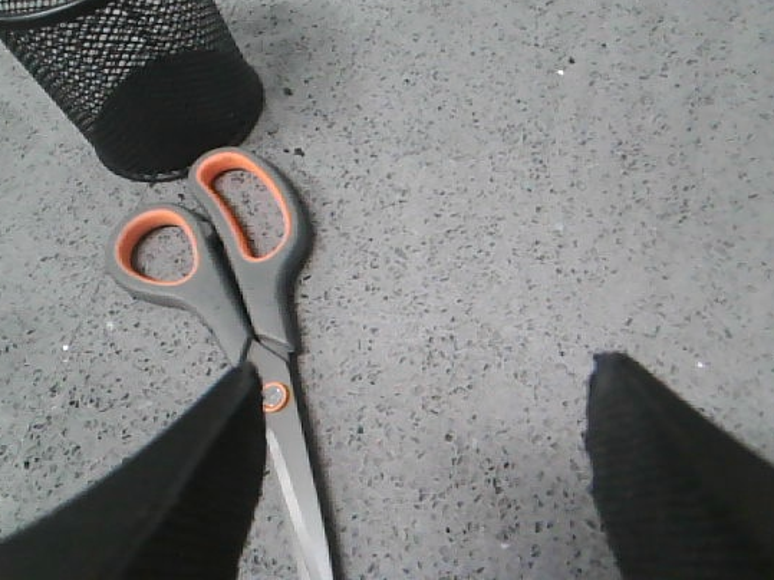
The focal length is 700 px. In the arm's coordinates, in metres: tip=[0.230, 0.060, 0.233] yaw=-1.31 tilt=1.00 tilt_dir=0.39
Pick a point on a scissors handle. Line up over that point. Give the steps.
Scissors handle: at (264, 274)
Spot straight below the gripper: (515, 557)
Gap right in the image ≈ -0.086 m
Gap up in the image ≈ 0.102 m
Image right, in the arm's axes = (cos(yaw), sin(yaw)) = (cos(-1.31), sin(-1.31)) = (0.258, -0.966)
Image up, in the arm's axes = (-sin(yaw), cos(yaw)) = (0.966, 0.258)
Move = gap right · image right + gap up · image up = -0.086 · (0.258, -0.966) + 0.102 · (0.966, 0.258) = (0.076, 0.109) m
New position = tip + move = (0.230, 0.060) + (0.076, 0.109) = (0.306, 0.169) m
Distance to move = √(0.076² + 0.109²) = 0.133 m
Lined up before the move (within 0.02 m)? 0.133 ≥ 0.02, so no
